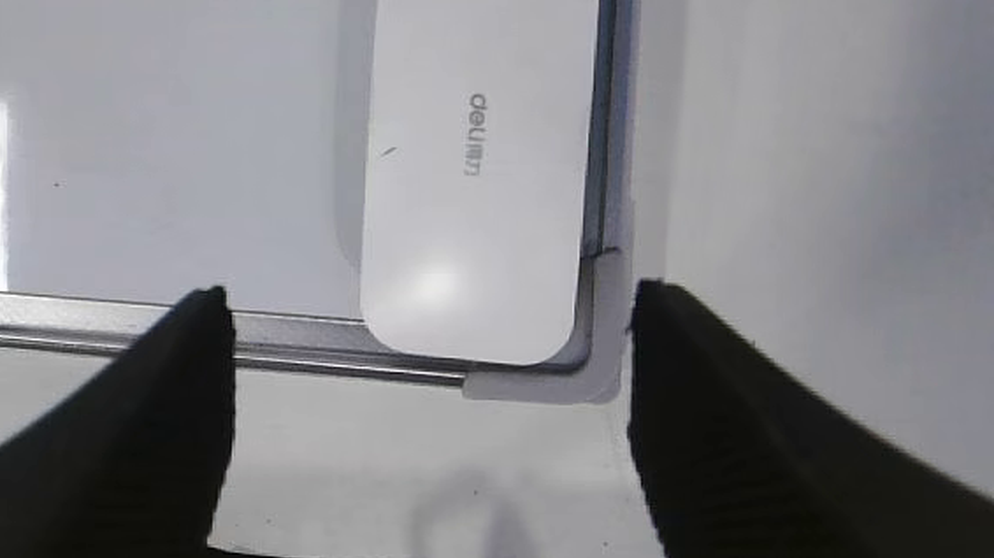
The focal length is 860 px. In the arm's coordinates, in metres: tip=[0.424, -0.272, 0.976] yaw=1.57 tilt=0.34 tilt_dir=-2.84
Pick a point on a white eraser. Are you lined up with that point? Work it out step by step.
White eraser: at (480, 128)
Spot straight below the gripper: (465, 202)
Error right in the image ≈ 0.004 m
Error up in the image ≈ 0.021 m
Image right, in the arm's axes = (cos(yaw), sin(yaw)) = (cos(1.57), sin(1.57)) = (0.001, 1.000)
Image up, in the arm's axes = (-sin(yaw), cos(yaw)) = (-1.000, 0.001)
Move = error right · image right + error up · image up = 0.004 · (0.001, 1.000) + 0.021 · (-1.000, 0.001) = (-0.021, 0.004) m
Goal = tip + move = (0.424, -0.272) + (-0.021, 0.004) = (0.403, -0.268) m
Distance to move = √((-0.021)² + 0.004²) = 0.021 m
Lined up (within 0.02 m)? 0.021 ≥ 0.02, so no
